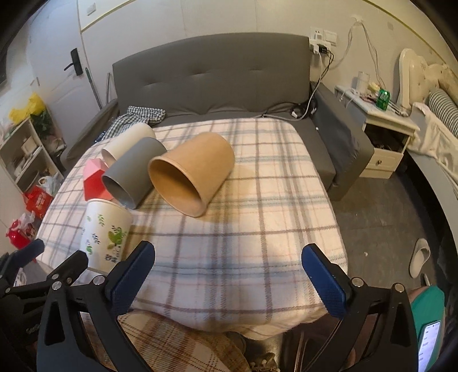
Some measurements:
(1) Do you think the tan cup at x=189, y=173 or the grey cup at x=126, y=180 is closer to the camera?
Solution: The tan cup
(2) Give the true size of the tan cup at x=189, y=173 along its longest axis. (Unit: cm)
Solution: Approx. 11.4 centimetres
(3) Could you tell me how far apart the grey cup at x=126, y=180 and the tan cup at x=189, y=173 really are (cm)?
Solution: Approx. 10.0 centimetres
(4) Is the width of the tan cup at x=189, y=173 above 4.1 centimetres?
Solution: Yes
